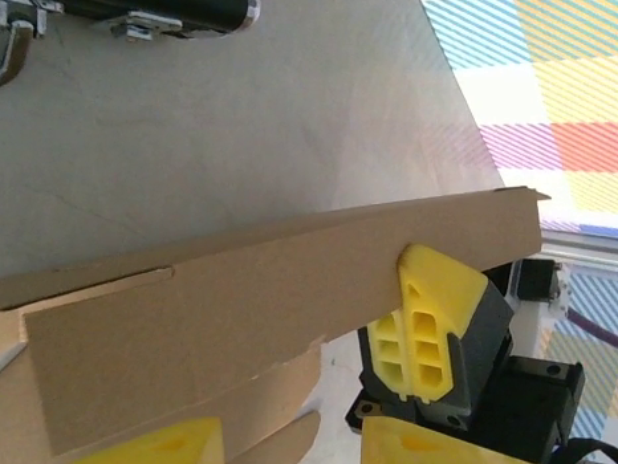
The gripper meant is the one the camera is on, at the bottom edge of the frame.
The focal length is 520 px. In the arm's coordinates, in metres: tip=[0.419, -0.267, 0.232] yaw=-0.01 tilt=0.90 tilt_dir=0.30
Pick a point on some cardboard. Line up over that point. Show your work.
Cardboard: pixel (139, 342)
Going straight down, the gripper lands at: (100, 352)
Offset right in the image ≈ 0.010 m
Offset up in the image ≈ -0.001 m
Image right, in the arm's axes = (cos(yaw), sin(yaw)) = (cos(-0.01), sin(-0.01)) = (1.000, -0.010)
Image up, in the arm's axes = (-sin(yaw), cos(yaw)) = (0.010, 1.000)
Move = offset right × image right + offset up × image up = 0.010 × (1.000, -0.010) + (-0.001) × (0.010, 1.000) = (0.010, -0.001) m
New position = tip + move = (0.419, -0.267) + (0.010, -0.001) = (0.429, -0.268) m
Distance to move = √(0.010² + (-0.001)²) = 0.010 m
Already lined up (within 0.02 m)? 0.010 < 0.02, so yes
